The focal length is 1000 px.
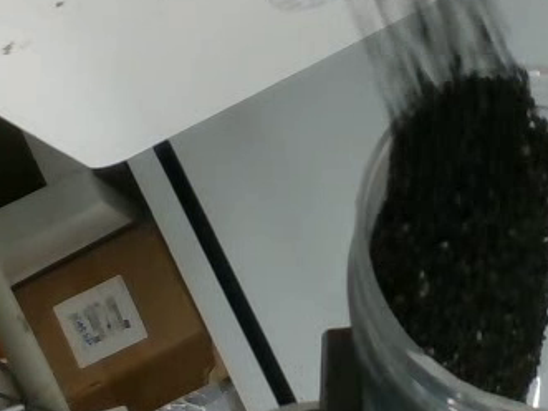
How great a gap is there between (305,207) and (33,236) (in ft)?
1.133

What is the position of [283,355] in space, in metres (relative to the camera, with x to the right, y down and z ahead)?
(0.012, 0.181, 1.202)

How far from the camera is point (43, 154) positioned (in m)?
1.288

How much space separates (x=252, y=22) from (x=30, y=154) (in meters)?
0.748

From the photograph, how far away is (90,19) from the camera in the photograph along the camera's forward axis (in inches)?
24.84

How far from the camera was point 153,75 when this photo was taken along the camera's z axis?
0.752 meters

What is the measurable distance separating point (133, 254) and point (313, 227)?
1.075ft

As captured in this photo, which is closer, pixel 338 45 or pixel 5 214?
pixel 338 45

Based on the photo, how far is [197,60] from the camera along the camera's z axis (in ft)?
2.504

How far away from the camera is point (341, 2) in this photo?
2.569ft

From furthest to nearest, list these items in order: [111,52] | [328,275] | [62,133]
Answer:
[328,275] > [62,133] > [111,52]

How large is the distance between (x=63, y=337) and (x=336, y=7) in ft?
2.626

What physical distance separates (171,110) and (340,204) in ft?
1.324

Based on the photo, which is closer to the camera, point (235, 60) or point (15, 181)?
point (235, 60)

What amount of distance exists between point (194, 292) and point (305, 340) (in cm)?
14.5

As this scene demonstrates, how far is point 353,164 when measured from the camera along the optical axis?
3.907ft

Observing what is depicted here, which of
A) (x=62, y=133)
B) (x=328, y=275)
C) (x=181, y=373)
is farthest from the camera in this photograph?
(x=181, y=373)

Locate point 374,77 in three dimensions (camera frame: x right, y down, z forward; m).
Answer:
(0.119, -0.151, 1.178)

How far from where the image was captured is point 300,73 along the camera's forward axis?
121.6cm

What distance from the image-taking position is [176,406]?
1.413 m

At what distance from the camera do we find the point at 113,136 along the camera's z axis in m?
0.827

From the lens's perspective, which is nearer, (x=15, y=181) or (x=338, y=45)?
(x=338, y=45)

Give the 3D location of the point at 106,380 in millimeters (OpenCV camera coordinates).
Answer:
(-229, 241, 1399)
